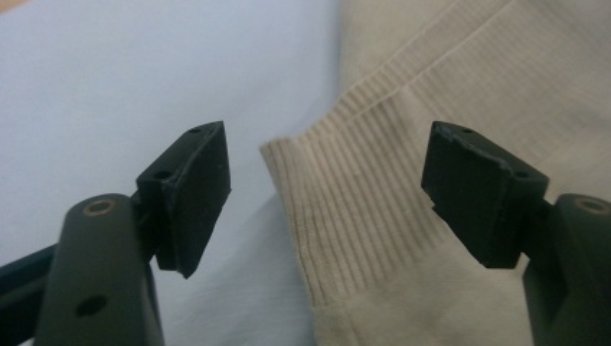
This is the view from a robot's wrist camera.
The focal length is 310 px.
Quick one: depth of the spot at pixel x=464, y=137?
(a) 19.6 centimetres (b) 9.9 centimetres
b
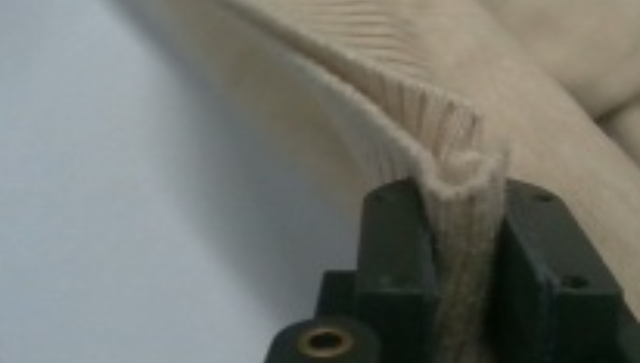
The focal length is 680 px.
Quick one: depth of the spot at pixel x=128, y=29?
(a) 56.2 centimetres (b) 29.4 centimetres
b
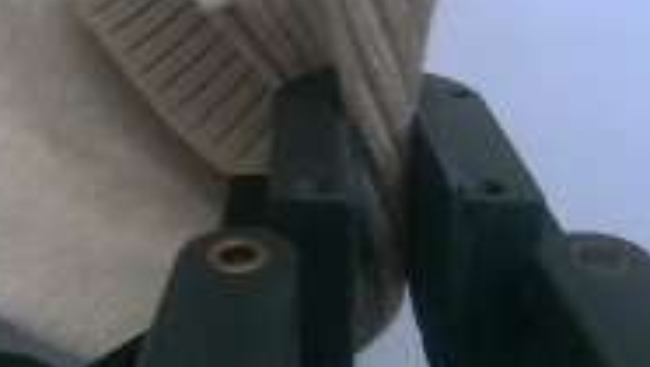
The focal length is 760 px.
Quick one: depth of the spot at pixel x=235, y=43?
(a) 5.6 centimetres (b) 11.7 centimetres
b
